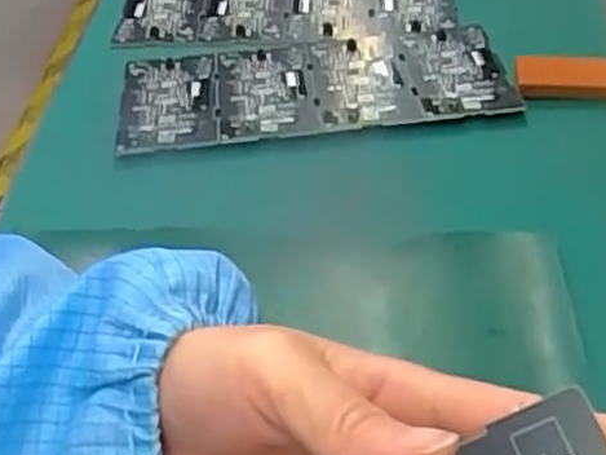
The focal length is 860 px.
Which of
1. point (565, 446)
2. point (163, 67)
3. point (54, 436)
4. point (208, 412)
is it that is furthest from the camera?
point (163, 67)

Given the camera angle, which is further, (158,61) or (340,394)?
(158,61)

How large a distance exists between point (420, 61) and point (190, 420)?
0.347m

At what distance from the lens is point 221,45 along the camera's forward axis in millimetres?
550

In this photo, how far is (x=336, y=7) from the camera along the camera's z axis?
0.577m

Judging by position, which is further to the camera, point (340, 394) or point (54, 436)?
point (54, 436)

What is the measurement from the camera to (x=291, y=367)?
0.211 metres

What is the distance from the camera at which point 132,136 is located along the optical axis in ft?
1.560

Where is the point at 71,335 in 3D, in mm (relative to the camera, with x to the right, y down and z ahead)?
(-68, 31, 252)

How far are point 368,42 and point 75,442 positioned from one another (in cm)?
36.7

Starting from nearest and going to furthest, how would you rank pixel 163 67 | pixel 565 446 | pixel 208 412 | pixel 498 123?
pixel 565 446, pixel 208 412, pixel 498 123, pixel 163 67

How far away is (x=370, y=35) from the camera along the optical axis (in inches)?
21.45

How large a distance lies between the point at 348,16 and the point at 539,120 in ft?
0.516

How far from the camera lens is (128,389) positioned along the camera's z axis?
0.230 metres

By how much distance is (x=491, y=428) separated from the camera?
0.649 ft

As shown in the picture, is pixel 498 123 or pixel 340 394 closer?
pixel 340 394

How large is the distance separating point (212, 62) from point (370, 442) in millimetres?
379

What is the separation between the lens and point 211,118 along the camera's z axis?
1.578 feet

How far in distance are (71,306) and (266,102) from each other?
261 mm

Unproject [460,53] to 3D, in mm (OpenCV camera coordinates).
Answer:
(96, -106, 519)

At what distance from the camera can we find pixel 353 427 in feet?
0.644

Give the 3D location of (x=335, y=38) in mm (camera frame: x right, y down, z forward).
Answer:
(21, -121, 546)

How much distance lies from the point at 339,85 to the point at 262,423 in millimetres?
325
